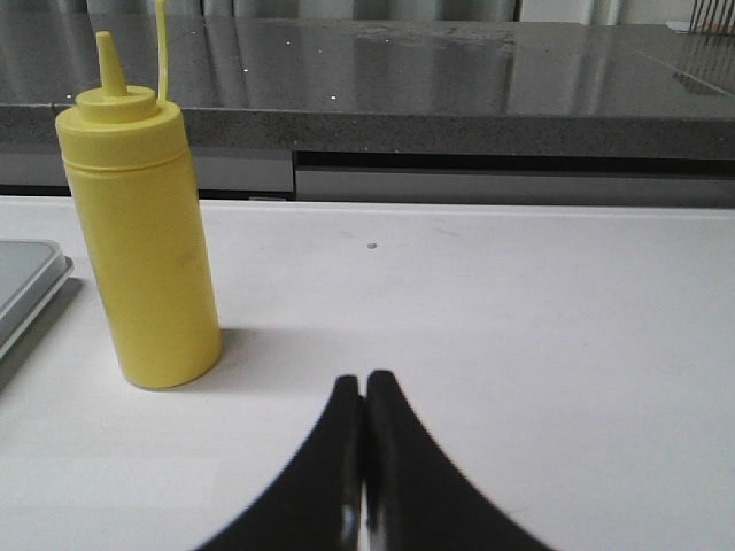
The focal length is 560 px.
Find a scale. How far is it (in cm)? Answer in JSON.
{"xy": [25, 288], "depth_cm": 37.6}
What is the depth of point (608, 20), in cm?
103.4
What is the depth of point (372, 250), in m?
0.50
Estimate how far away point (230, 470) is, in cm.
29.6
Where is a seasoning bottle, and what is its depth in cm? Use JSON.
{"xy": [141, 235], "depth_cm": 29.3}
